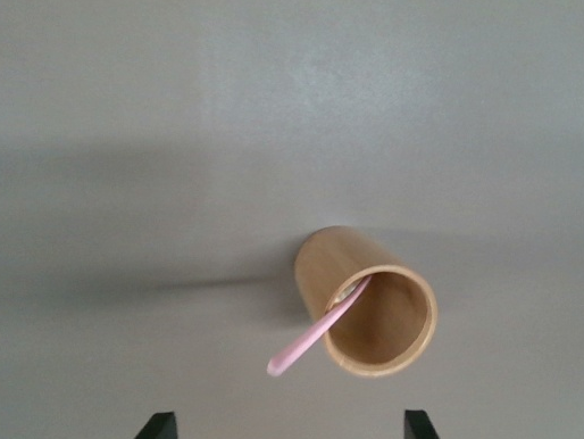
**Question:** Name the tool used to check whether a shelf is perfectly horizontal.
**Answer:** A spirit level

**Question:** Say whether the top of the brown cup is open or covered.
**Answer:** The top of the brown cup is open.

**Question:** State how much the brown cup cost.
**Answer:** I can't tell from the photo how much the cup cost.

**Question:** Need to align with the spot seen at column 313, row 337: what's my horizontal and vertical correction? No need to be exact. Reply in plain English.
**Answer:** 1 centimeter to the right and 1 centimeter up to line up with the spot seen at column 313, row 337.

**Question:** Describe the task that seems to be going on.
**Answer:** It looks like a slim pink item is being put into or taken out of a wooden-looking cup.

